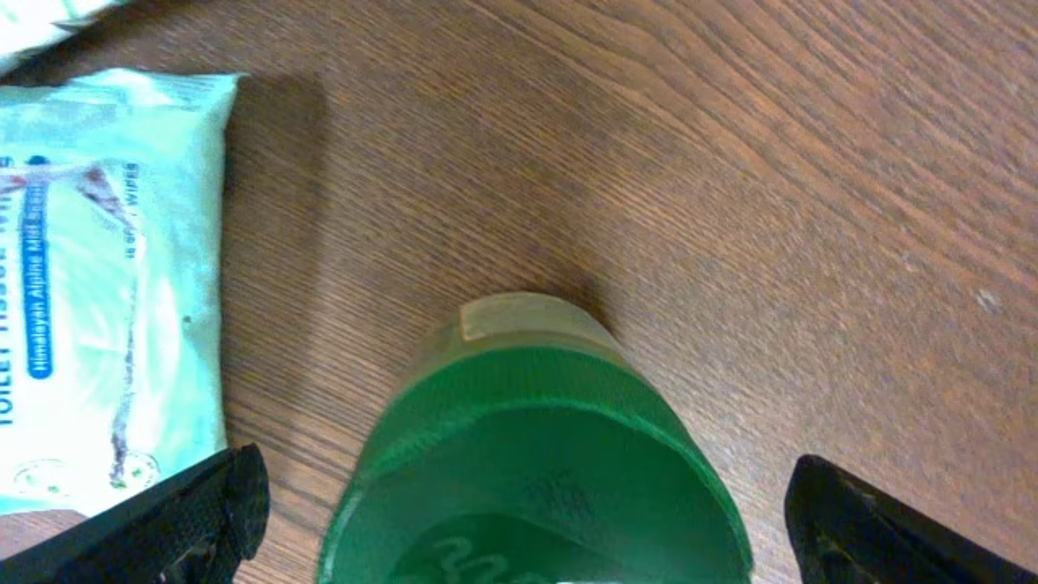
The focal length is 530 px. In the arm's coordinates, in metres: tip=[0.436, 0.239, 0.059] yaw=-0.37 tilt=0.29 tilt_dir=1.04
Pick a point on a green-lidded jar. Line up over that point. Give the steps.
Green-lidded jar: at (536, 477)
Going straight down, the gripper lands at: (513, 483)
Error right in the image: about 0.002 m
Error up in the image: about 0.011 m
Image right, in the arm's axes = (cos(yaw), sin(yaw)) = (cos(-0.37), sin(-0.37)) = (0.932, -0.362)
Image up, in the arm's axes = (-sin(yaw), cos(yaw)) = (0.362, 0.932)
Move = error right * image right + error up * image up = 0.002 * (0.932, -0.362) + 0.011 * (0.362, 0.932) = (0.006, 0.010) m
Goal = tip + move = (0.436, 0.239) + (0.006, 0.010) = (0.442, 0.249) m
Distance to move = sqrt(0.006^2 + 0.010^2) = 0.012 m
Lined up before moving (within 0.02 m)? 0.012 < 0.02, so yes
